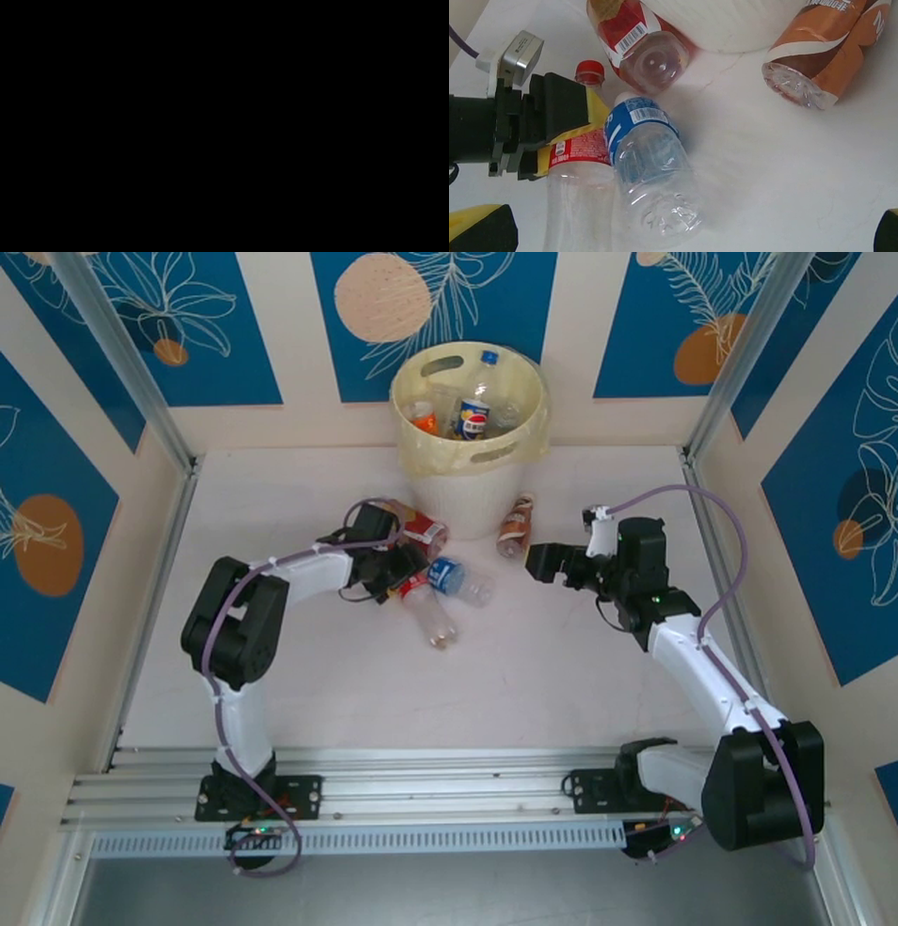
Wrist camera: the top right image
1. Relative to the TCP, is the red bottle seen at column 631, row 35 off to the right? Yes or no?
no
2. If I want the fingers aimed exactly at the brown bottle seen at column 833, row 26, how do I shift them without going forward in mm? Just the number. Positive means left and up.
(-93, 0)
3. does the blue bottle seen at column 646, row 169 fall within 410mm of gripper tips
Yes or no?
yes
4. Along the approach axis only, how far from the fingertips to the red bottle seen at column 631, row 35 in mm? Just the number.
258
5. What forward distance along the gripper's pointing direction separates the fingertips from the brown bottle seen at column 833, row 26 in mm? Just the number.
173
